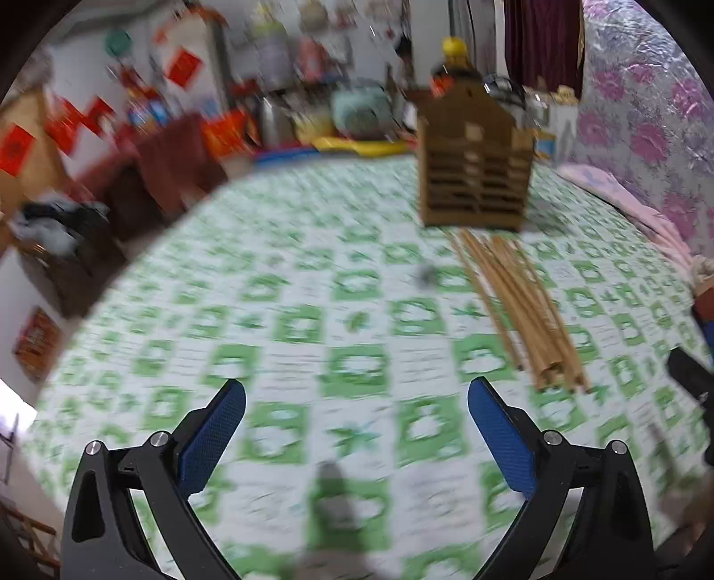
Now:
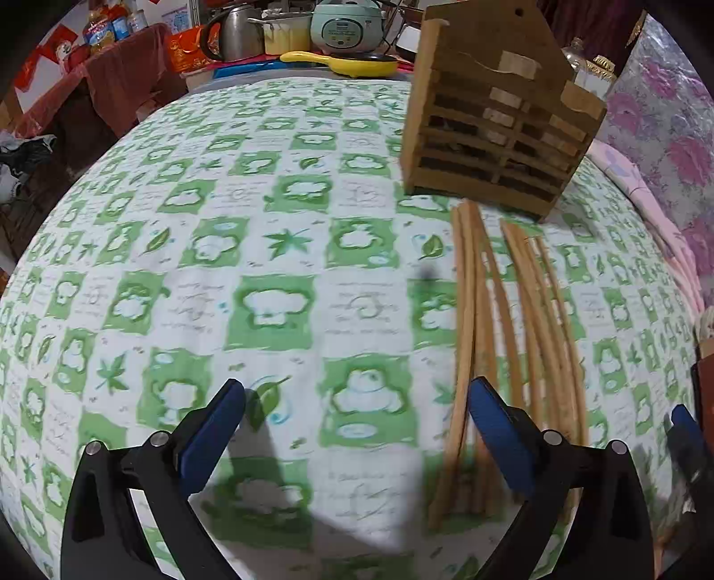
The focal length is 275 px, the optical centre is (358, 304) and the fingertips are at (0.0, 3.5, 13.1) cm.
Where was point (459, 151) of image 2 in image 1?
[452, 197]
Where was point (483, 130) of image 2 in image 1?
[465, 180]
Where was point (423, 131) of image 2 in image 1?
[428, 190]
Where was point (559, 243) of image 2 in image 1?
[532, 241]
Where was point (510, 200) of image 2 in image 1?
[491, 221]
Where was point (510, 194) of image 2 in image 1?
[491, 217]
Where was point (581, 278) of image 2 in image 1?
[551, 257]
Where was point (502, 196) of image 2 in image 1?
[486, 220]
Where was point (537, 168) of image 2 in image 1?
[504, 196]
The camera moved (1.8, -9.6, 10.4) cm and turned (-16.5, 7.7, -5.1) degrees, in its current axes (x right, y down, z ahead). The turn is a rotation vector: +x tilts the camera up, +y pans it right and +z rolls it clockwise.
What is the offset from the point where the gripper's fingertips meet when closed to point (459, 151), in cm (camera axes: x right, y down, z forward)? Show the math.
In image 1: (452, 197)
Lens distortion: too large to triangulate
Estimated depth ≈ 16.9 cm
Right of the camera ≈ 7.4 cm
Down from the camera ≈ -11.2 cm
From the fingertips = (right, down, depth) - fingertips = (7.4, -11.2, 16.9) - (0.0, 3.5, 13.1) = (7.4, -14.7, 3.8) cm
If I closed now, would that point be between the fingertips? no
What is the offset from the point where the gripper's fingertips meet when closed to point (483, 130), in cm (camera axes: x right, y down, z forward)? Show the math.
In image 1: (465, 180)
Lens distortion: too large to triangulate
Estimated depth ≈ 15.0 cm
Right of the camera ≈ 8.8 cm
Down from the camera ≈ -12.3 cm
From the fingertips = (right, down, depth) - fingertips = (8.8, -12.3, 15.0) - (0.0, 3.5, 13.1) = (8.8, -15.8, 1.9) cm
If I closed now, would that point be between the fingertips? no
